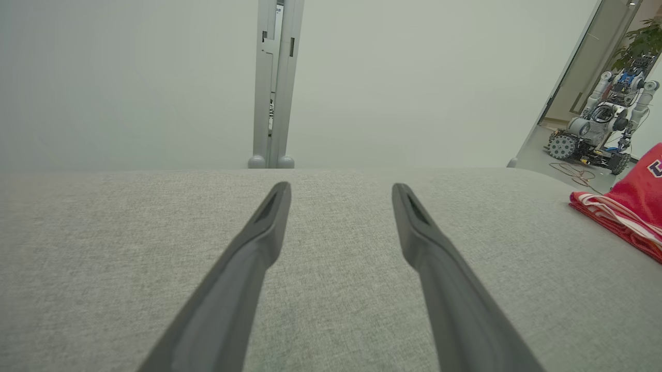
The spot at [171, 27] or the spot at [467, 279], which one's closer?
spot at [467, 279]

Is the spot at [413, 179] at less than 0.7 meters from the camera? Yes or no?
yes

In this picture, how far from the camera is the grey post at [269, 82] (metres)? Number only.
0.529

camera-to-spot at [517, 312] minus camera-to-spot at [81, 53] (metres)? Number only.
-0.231

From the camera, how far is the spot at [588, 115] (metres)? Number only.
2.184

